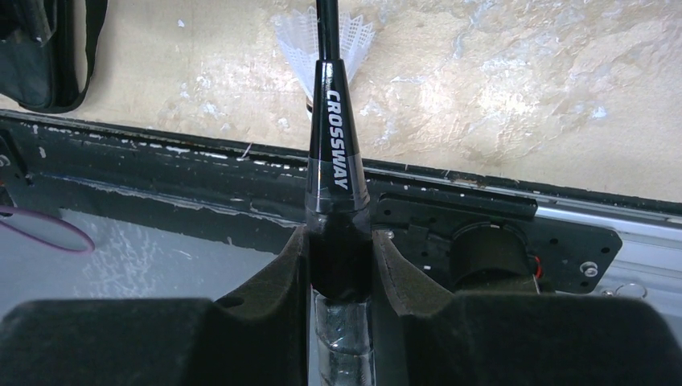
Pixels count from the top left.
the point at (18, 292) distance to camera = 0.58 metres
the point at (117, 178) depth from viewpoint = 0.38 metres
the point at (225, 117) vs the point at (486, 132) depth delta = 0.05 metres
